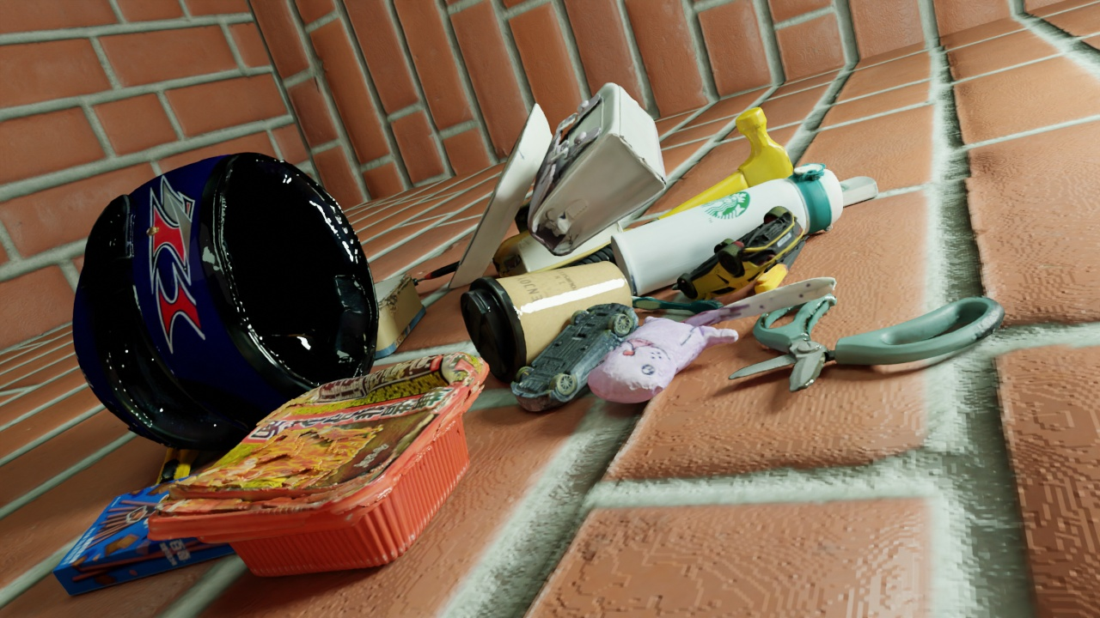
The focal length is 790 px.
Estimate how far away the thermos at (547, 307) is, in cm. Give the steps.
Opposite edges: (477, 352), (616, 265)
Physical size parallel to the image plane ≈ 14.2 cm
Apparent size = √((616 − 477)² + (352 − 265)²) = 164 px
Distance from the camera = focal length × physical size / apparent size = 790 × 14.2 / 164 = 68.4 cm
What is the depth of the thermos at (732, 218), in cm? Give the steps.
Opposite edges: (618, 266), (841, 186)
Physical size parallel to the image plane ≈ 23.4 cm
Apparent size = √((841 − 618)² + (266 − 186)²) = 237 px
Distance from the camera = focal length × physical size / apparent size = 790 × 23.4 / 237 = 78.0 cm
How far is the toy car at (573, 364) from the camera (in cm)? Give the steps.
Opposite edges: (626, 305), (523, 408)
Physical size parallel to the image plane ≈ 11.4 cm
Apparent size = √((626 − 523)² + (408 − 305)²) = 146 px
Distance from the camera = focal length × physical size / apparent size = 790 × 11.4 / 146 = 61.7 cm
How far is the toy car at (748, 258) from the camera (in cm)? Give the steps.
Opposite edges: (689, 299), (800, 224)
Physical size parallel to the image plane ≈ 11.5 cm
Apparent size = √((800 − 689)² + (299 − 224)²) = 134 px
Distance from the camera = focal length × physical size / apparent size = 790 × 11.5 / 134 = 67.8 cm
